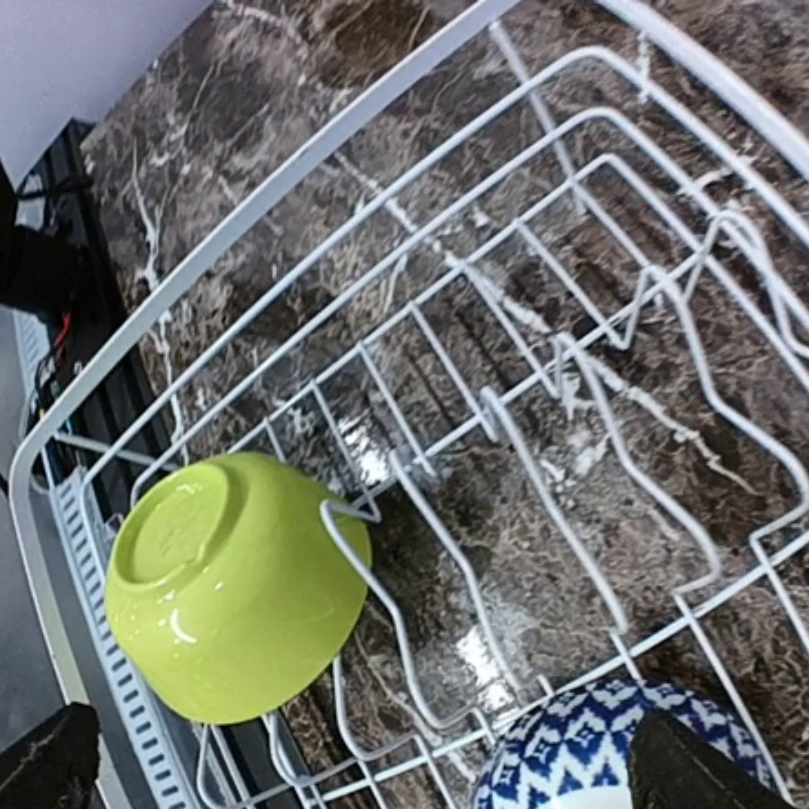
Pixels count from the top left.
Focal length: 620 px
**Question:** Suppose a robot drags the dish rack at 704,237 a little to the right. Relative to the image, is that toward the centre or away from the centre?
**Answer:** away from the centre

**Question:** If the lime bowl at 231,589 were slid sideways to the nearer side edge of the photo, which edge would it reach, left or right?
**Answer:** left

